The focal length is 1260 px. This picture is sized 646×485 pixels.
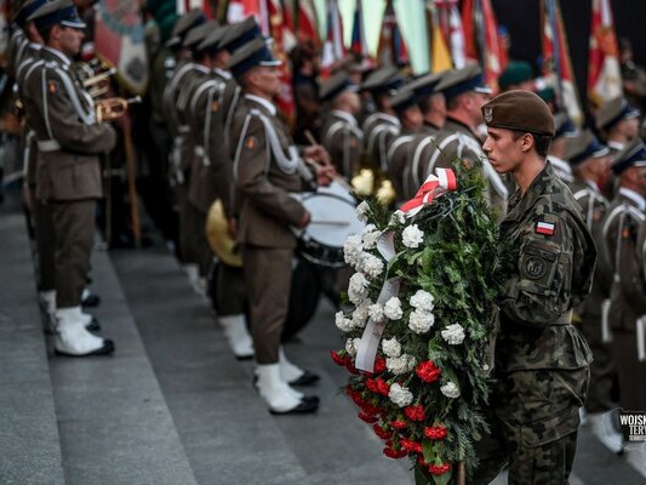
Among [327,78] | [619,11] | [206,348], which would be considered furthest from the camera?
[619,11]

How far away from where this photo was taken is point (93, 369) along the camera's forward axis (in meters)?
7.50

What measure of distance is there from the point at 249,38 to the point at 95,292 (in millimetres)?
2237

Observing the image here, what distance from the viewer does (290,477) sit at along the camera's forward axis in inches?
252

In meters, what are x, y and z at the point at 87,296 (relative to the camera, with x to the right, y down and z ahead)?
(-1.70, 0.39, 9.14)

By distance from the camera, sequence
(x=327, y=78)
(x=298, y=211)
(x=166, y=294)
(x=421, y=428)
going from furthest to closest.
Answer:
(x=327, y=78) > (x=166, y=294) > (x=298, y=211) > (x=421, y=428)

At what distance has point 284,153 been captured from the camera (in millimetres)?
7904

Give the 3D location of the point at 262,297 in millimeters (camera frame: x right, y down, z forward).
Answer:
(-377, 343, 7858)

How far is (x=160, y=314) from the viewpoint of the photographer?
10118 mm

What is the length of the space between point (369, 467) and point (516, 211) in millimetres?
2709

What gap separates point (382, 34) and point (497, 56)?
159 centimetres

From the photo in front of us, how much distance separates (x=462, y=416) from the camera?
457 cm

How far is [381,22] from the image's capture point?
15387mm

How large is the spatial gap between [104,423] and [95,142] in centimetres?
190

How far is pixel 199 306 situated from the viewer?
412 inches

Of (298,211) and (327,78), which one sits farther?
(327,78)

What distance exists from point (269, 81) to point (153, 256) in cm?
464

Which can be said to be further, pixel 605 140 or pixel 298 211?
pixel 605 140

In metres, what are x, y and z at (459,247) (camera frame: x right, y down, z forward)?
(0.49, 0.02, 4.52)

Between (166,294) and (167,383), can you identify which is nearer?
(167,383)

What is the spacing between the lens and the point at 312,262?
8430 millimetres

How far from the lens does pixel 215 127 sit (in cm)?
974

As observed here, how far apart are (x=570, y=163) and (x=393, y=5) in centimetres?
660
